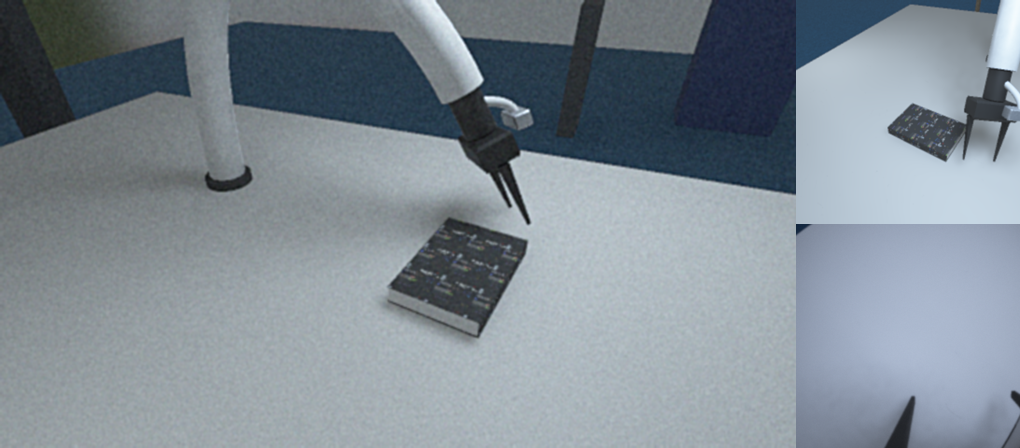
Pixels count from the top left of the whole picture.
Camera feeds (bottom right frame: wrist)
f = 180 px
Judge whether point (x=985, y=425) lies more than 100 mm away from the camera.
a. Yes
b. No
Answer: a. Yes
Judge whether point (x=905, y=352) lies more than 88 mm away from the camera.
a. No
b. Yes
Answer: b. Yes
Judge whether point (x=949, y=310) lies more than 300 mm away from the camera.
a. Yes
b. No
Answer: b. No
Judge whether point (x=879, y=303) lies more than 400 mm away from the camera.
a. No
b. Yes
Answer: a. No
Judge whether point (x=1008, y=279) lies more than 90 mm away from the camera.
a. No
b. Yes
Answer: b. Yes
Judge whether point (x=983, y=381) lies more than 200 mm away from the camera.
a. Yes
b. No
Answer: b. No
